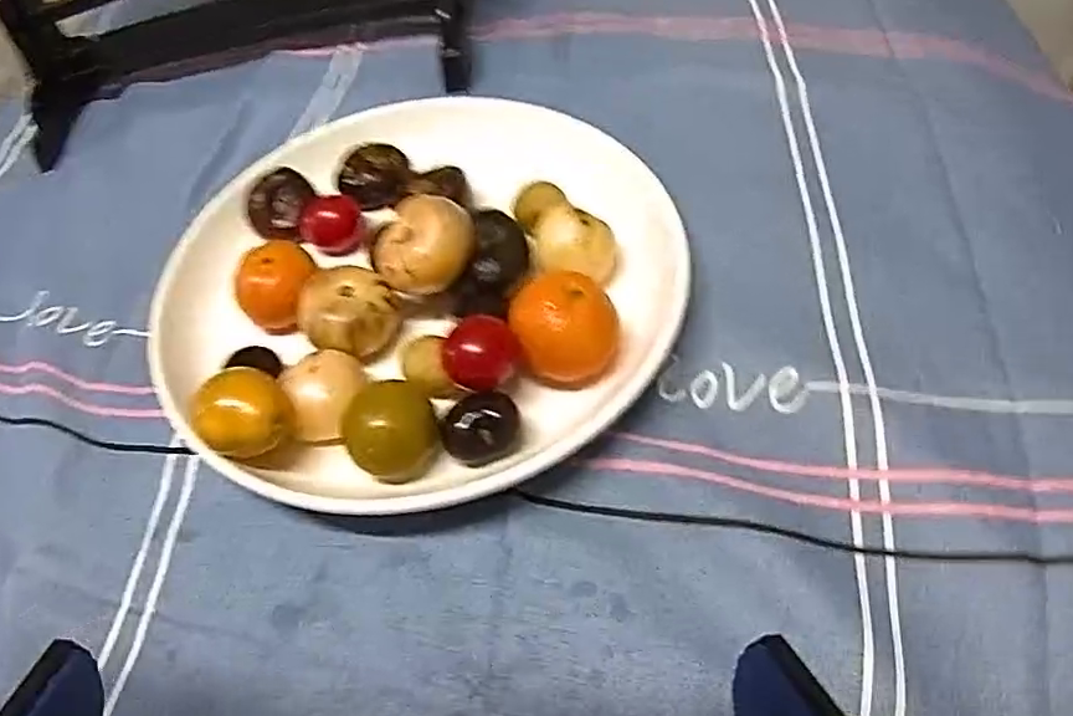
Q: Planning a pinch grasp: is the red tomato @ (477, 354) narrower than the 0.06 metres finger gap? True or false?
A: True.
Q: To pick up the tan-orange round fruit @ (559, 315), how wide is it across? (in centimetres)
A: 4.1 centimetres.
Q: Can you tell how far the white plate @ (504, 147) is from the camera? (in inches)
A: 15.6 inches.
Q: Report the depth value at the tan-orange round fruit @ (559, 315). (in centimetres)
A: 29.7 centimetres.
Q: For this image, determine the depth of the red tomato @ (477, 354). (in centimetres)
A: 29.6 centimetres.
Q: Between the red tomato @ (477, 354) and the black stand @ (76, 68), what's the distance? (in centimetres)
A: 49.2 centimetres.
